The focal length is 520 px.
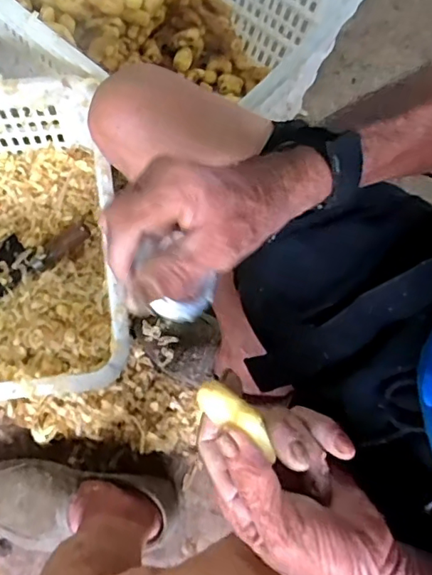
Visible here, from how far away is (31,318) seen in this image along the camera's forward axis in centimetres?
70.7

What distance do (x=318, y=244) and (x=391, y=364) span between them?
0.338 feet

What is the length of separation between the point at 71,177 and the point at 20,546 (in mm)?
489

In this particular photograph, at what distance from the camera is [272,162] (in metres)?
0.355

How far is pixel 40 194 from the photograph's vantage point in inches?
28.56

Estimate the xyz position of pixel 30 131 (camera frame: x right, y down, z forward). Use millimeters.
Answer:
(-251, -213, 658)

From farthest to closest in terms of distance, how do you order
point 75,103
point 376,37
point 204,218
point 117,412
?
point 376,37 > point 117,412 > point 75,103 > point 204,218

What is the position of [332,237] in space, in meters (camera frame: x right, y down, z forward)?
(0.092, -0.046, 0.464)

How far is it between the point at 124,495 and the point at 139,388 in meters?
0.152

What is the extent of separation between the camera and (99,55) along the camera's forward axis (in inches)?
29.31

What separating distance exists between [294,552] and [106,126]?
13.94 inches

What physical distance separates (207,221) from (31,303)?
476mm

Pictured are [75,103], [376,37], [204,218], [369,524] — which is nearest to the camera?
[204,218]

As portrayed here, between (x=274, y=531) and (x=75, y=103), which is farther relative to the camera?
(x=75, y=103)

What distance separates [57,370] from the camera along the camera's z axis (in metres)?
0.707

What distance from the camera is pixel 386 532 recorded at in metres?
0.370

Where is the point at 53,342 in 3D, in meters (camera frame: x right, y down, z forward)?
(-0.226, 0.074, 0.716)

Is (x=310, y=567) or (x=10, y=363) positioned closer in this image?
(x=310, y=567)

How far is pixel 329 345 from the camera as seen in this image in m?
0.459

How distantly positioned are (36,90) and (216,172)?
0.368 m

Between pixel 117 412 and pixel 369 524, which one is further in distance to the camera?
pixel 117 412

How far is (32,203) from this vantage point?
2.381ft

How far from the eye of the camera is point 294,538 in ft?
1.093
